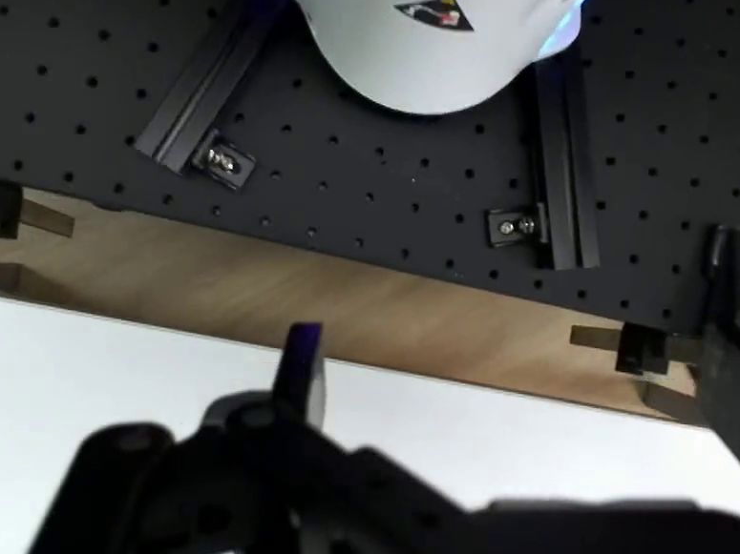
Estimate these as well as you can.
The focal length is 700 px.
Operator: Estimate the camera's range to the surface at (630, 136). [cm]
Robot: 45.5
Operator: Is distance camera to the black perforated plate @ (363, 160) smaller than 90cm? (yes/no)
Robot: yes
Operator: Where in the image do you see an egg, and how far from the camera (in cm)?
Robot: not found
